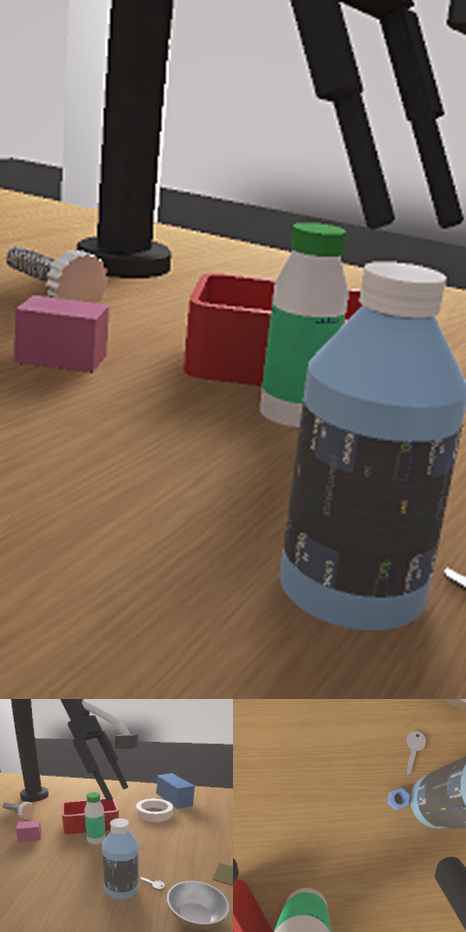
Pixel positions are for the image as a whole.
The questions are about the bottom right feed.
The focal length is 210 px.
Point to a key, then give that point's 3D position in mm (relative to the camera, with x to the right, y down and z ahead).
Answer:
[414, 747], at (70, -73, 237)

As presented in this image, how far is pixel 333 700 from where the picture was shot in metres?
0.230

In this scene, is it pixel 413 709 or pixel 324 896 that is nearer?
pixel 324 896

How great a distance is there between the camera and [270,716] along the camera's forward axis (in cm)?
21.8

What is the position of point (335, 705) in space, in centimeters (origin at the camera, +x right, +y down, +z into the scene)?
(-1.5, -11.8, 23.0)

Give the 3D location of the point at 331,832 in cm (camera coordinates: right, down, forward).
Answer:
(-1.9, 1.7, 22.1)

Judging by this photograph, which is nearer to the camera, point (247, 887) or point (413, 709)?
point (247, 887)

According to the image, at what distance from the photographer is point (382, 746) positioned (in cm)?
23.5

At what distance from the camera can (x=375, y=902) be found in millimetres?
225

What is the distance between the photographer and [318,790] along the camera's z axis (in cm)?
22.2

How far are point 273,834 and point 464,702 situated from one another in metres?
0.229

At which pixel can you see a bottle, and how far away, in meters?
(455, 794), 0.164 meters

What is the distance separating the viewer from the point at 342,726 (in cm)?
23.0

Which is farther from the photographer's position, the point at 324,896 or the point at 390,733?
the point at 390,733

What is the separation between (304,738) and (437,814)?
15.1 cm

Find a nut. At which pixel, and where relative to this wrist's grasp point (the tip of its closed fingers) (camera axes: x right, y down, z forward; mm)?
(404,798), offset (63, -39, 139)

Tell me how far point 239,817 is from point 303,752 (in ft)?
0.304

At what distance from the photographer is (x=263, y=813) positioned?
0.211 m

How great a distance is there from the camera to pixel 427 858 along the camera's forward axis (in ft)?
0.775

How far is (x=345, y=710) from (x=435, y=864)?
19.2 cm
